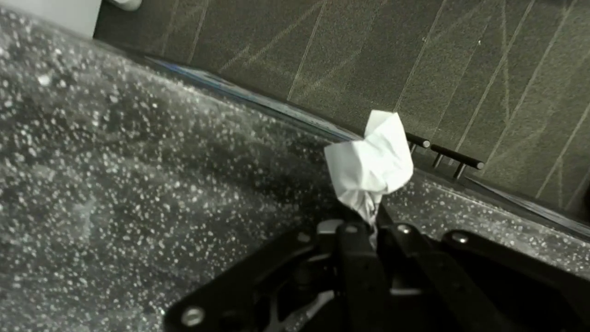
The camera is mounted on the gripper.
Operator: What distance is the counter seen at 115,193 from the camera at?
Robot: I'd estimate 0.171 m.
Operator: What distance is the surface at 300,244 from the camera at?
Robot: I'd estimate 0.114 m.
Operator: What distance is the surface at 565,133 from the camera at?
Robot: I'd estimate 1.035 m.
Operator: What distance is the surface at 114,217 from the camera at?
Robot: I'd estimate 0.174 m.
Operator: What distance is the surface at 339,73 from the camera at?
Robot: I'd estimate 1.007 m.
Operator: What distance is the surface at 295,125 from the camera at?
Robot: I'd estimate 0.164 m.
